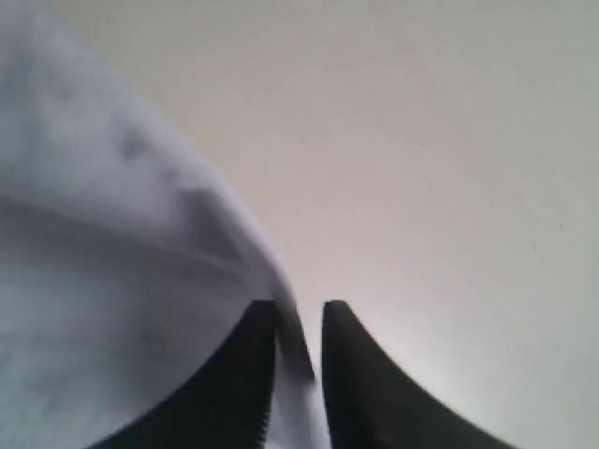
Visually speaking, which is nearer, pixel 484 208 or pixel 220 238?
pixel 220 238

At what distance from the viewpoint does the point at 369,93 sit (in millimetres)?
237

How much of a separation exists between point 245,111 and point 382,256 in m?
0.108

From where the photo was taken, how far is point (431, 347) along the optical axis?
27.1 cm

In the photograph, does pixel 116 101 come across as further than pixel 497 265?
No

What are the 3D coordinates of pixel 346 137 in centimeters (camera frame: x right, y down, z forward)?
(2.4, -3.4, 22.9)

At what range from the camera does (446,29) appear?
0.901 feet

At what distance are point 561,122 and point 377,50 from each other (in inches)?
7.95

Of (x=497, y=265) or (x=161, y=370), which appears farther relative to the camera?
(x=497, y=265)

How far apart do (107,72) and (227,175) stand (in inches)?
2.28

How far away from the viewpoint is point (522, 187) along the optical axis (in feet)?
1.078

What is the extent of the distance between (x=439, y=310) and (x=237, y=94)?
0.175 m

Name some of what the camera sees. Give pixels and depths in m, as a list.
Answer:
- white T-shirt [103, 280]: 0.164 m

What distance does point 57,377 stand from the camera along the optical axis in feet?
0.513

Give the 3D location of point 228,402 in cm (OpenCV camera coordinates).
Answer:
(-1.1, 3.1, 7.2)

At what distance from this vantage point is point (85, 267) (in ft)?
0.524

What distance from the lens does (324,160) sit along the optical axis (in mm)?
220

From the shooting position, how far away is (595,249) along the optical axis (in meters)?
0.402
